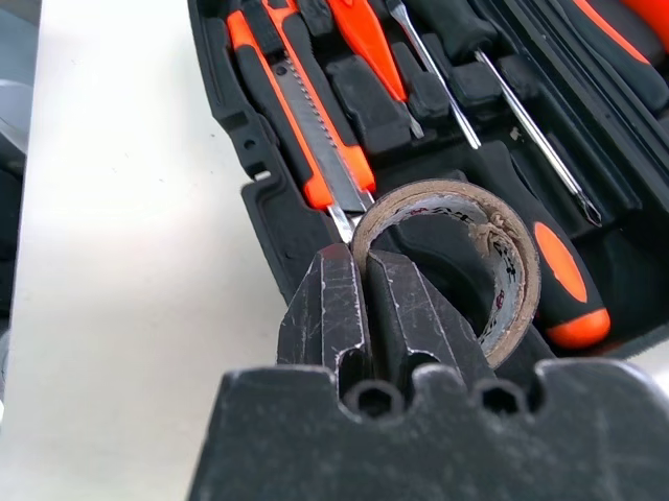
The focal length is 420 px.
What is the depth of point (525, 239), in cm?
9.8
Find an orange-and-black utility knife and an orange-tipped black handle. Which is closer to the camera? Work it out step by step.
Orange-and-black utility knife: at (304, 125), depth ≈ 17.7 cm
Orange-tipped black handle: at (544, 240), depth ≈ 14.7 cm
Comparison: 14.7 < 17.7
Closer: orange-tipped black handle
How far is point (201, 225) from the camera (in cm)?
18.8
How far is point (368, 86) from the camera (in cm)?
18.2
